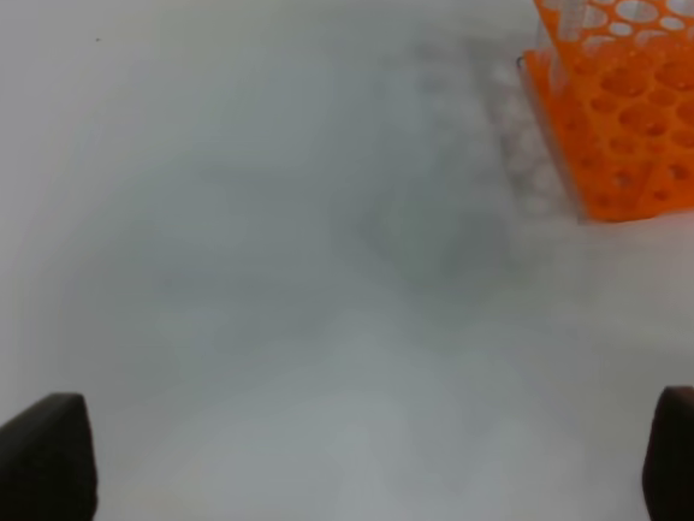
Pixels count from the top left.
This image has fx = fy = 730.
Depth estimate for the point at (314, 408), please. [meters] 0.356
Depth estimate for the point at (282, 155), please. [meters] 0.467
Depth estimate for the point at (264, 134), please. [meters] 0.480
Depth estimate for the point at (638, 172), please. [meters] 0.410
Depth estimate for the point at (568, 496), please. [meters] 0.330
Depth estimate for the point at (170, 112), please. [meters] 0.492
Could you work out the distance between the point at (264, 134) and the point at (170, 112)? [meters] 0.067
